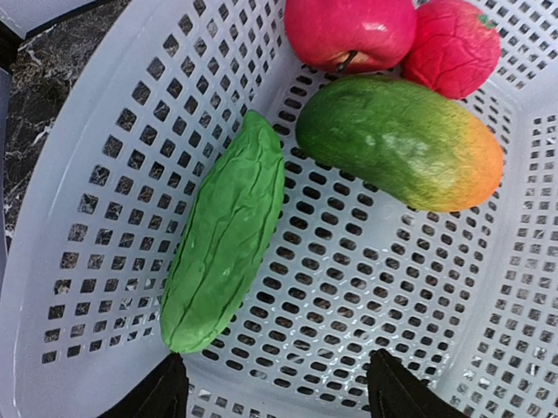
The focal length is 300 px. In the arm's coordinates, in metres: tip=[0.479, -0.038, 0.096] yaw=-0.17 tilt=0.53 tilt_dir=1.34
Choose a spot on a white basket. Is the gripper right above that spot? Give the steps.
White basket: at (363, 273)
Where the gripper would land: (273, 317)
Gap right in the picture: about 0.054 m
Gap up in the picture: about 0.023 m
Picture right, in the arm's axes = (cos(yaw), sin(yaw)) = (cos(-0.17), sin(-0.17)) = (0.986, -0.169)
Picture up, in the arm's axes = (-sin(yaw), cos(yaw)) = (0.169, 0.986)
Move = gap right * picture right + gap up * picture up = 0.054 * (0.986, -0.169) + 0.023 * (0.169, 0.986) = (0.057, 0.014) m
New position = tip + move = (0.479, -0.038) + (0.057, 0.014) = (0.536, -0.024) m
Distance to move = sqrt(0.057^2 + 0.014^2) = 0.059 m
Lined up (within 0.02 m)? 0.059 >= 0.02, so no
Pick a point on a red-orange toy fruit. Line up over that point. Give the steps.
Red-orange toy fruit: at (454, 56)
Where the gripper would land: (273, 317)
Gap right in the picture: about 0.101 m
Gap up in the picture: about 0.140 m
Picture right, in the arm's axes = (cos(yaw), sin(yaw)) = (cos(-0.17), sin(-0.17)) = (0.986, -0.169)
Picture up, in the arm's axes = (-sin(yaw), cos(yaw)) = (0.169, 0.986)
Move = gap right * picture right + gap up * picture up = 0.101 * (0.986, -0.169) + 0.140 * (0.169, 0.986) = (0.123, 0.121) m
New position = tip + move = (0.479, -0.038) + (0.123, 0.121) = (0.602, 0.083) m
Distance to move = sqrt(0.123^2 + 0.121^2) = 0.173 m
Lined up before moving (within 0.02 m)? 0.173 >= 0.02, so no
